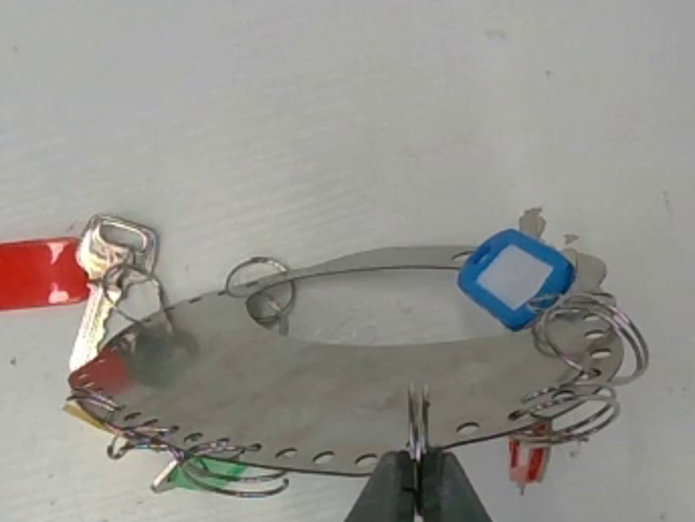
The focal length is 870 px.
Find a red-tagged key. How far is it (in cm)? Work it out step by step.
Location: (25, 272)
Edges: (17, 241), (23, 308)
Span in the image = sqrt((23 - 17)**2 + (308 - 241)**2) = 67 px
True span ~ 2.3 cm
Distance from the camera = focal length * true span / span in the image = 870 * 2.3 / 67 = 29.9 cm
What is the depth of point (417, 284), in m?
0.29
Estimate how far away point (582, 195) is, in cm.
29.9
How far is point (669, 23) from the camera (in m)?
0.31
